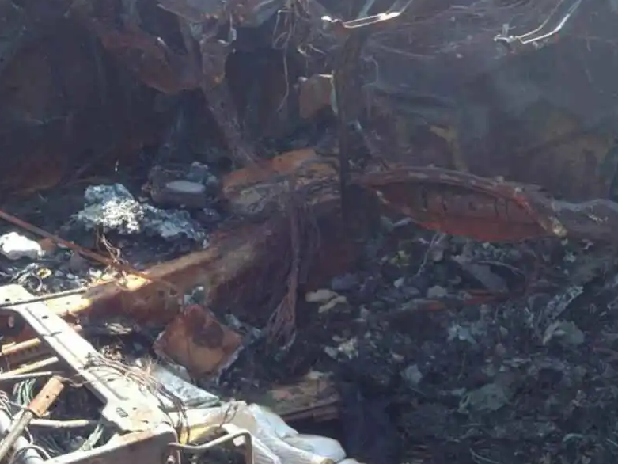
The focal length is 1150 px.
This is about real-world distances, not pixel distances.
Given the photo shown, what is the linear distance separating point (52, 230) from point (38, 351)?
100cm

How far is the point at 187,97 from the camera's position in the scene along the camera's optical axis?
13.0ft

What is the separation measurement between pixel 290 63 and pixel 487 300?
3.52 ft

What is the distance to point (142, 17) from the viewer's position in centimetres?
378

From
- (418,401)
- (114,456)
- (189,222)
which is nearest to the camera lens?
(114,456)

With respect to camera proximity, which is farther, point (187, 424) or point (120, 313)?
point (120, 313)

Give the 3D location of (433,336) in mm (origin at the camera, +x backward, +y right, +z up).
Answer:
(-3104, 330, -280)

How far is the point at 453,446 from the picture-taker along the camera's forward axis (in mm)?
2712

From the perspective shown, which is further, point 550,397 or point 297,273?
point 297,273

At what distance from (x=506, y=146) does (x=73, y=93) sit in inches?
66.5

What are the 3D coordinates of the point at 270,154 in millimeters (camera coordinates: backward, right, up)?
(-3789, -129, 254)

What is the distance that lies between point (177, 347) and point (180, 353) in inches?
0.7

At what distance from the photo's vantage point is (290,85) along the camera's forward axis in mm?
3760

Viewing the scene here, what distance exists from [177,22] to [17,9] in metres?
0.57

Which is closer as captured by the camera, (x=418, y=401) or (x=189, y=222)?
(x=418, y=401)

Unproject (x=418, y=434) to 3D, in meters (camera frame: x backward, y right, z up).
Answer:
(-2.78, 0.26, -0.48)

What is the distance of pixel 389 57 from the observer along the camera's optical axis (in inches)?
124

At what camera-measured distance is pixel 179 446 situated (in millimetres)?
2128

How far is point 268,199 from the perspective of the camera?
3.52 meters

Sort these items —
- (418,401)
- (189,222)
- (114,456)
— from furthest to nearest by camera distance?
1. (189,222)
2. (418,401)
3. (114,456)

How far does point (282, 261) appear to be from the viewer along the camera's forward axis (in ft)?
11.1

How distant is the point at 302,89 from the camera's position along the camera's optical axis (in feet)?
12.3

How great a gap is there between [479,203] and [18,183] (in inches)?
71.0
